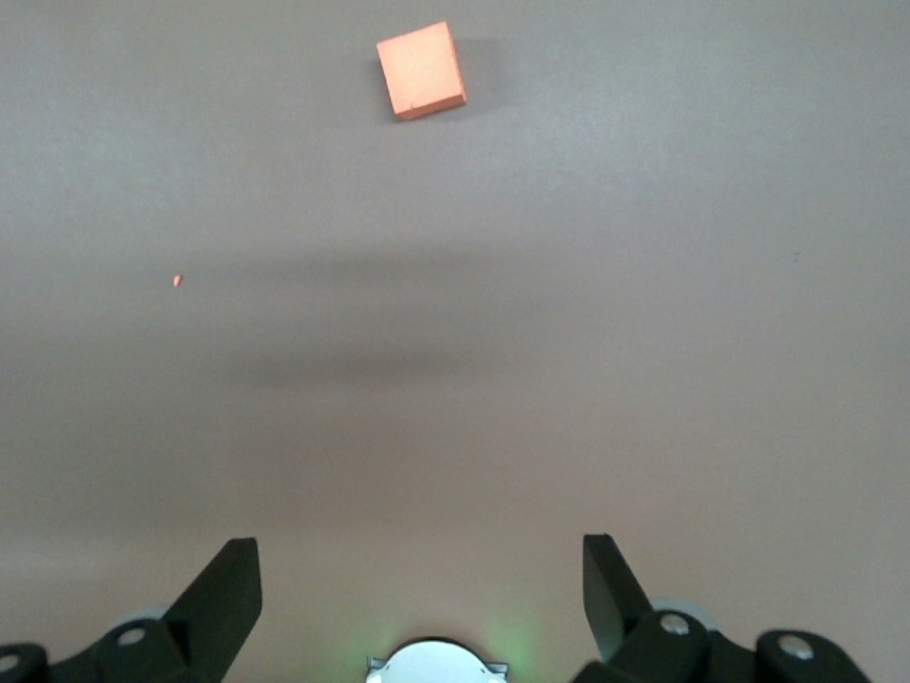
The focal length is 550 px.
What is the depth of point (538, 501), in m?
0.632
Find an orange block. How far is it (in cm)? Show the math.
Position in the image: (418, 60)
Edge pixels: (387, 81), (457, 62)
Apparent size = √((457 − 387)² + (81 − 62)²) = 73 px
Actual size ≈ 6.4 cm
Distance = focal length × actual size / apparent size = 550 × 6.4 / 73 = 48.2 cm
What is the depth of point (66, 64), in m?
0.544
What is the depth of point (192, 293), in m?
0.598
